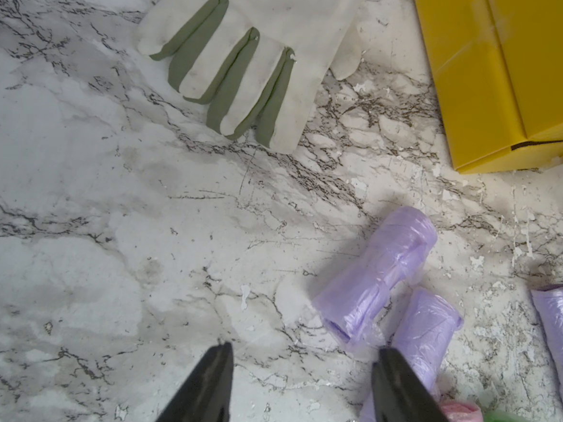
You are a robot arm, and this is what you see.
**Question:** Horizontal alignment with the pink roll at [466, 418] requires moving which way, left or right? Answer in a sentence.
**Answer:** In the photo, the pink roll at [466, 418] is found to the right of the gripper.

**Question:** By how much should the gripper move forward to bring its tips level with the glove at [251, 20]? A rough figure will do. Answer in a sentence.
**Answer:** The along-axis distance from the fingertips to the glove at [251, 20] works out to 23 cm.

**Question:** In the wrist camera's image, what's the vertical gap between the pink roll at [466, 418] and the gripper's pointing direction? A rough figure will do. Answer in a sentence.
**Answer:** In the gripper's frame, the pink roll at [466, 418]'s up/down displacement from the approach line is 14 cm down.

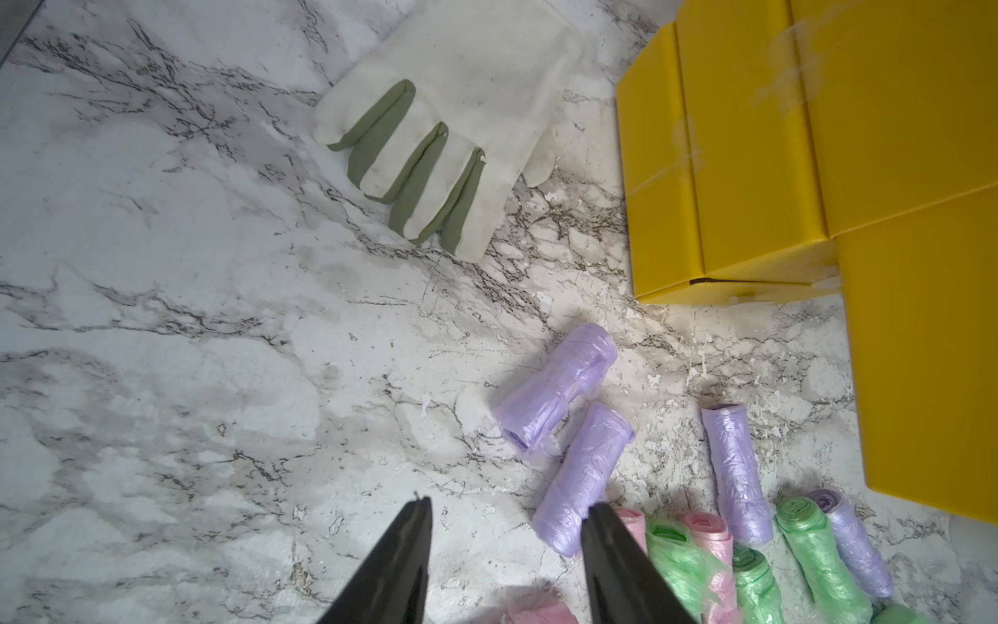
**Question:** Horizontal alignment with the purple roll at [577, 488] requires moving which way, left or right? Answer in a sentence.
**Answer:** In the photo, the purple roll at [577, 488] is found to the right of the gripper.

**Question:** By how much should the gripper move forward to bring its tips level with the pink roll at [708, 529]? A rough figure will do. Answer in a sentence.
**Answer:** The along-axis distance from the fingertips to the pink roll at [708, 529] works out to 11 cm.

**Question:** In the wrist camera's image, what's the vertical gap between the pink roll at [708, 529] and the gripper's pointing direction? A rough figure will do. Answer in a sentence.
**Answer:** In the gripper's frame, the pink roll at [708, 529]'s up/down displacement from the approach line is 18 cm down.

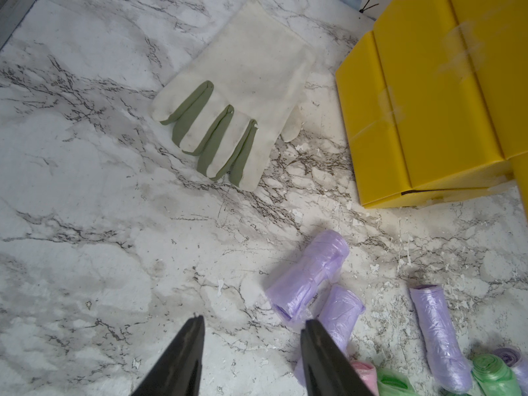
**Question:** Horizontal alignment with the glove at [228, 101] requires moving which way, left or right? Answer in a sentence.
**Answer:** In the photo, the glove at [228, 101] is found to the left of the gripper.

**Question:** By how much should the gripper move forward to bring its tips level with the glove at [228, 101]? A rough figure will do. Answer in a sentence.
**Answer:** The along-axis distance from the fingertips to the glove at [228, 101] works out to 23 cm.

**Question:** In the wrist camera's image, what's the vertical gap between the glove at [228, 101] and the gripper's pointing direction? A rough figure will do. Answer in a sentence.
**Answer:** In the gripper's frame, the glove at [228, 101]'s up/down displacement from the approach line is 7 cm up.

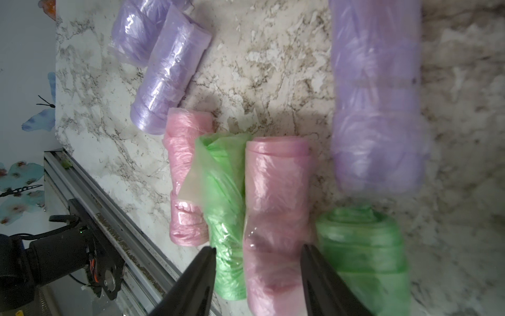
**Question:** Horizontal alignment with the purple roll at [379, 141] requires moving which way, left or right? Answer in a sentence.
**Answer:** In the photo, the purple roll at [379, 141] is found to the right of the gripper.

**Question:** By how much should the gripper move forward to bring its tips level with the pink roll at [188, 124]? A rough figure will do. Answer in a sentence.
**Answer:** The along-axis distance from the fingertips to the pink roll at [188, 124] works out to 7 cm.

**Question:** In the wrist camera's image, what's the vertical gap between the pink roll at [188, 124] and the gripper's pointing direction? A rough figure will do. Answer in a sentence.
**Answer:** In the gripper's frame, the pink roll at [188, 124]'s up/down displacement from the approach line is 5 cm up.

